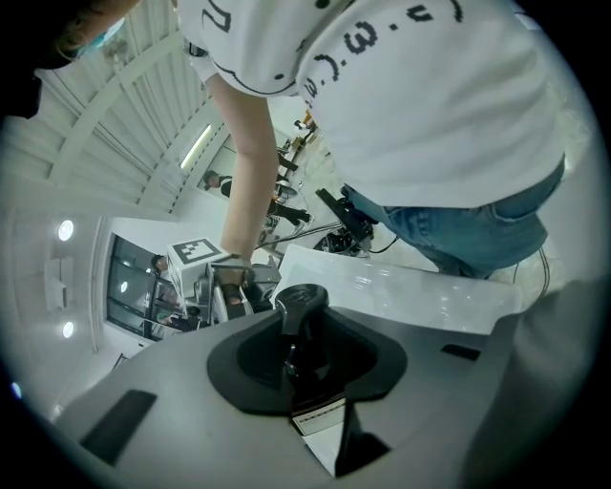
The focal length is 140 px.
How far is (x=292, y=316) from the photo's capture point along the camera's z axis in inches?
3.48

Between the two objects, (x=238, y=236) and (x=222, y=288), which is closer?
(x=222, y=288)

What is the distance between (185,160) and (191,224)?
1.84m

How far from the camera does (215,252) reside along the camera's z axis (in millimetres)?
169

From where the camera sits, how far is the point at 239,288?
167 mm

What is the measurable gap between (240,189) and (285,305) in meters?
0.23

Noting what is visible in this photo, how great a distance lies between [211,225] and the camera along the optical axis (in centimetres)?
370.9

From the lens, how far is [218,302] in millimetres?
135

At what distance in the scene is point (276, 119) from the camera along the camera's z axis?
12.039 feet

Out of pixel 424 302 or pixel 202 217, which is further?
pixel 202 217

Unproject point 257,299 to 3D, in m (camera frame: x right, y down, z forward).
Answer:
(-0.068, 0.089, 0.200)

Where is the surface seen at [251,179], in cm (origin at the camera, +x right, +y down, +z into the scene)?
(-9.3, -11.0, 24.0)

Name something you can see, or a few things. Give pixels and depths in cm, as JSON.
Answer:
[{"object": "dark soap dispenser", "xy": [300, 302], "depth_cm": 9.8}]

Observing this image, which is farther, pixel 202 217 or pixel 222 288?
pixel 202 217

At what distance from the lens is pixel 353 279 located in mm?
333

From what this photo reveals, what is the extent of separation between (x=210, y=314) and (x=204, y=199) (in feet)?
14.83

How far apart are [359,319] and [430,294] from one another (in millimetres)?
207

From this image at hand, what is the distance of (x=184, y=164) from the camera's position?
7.261ft
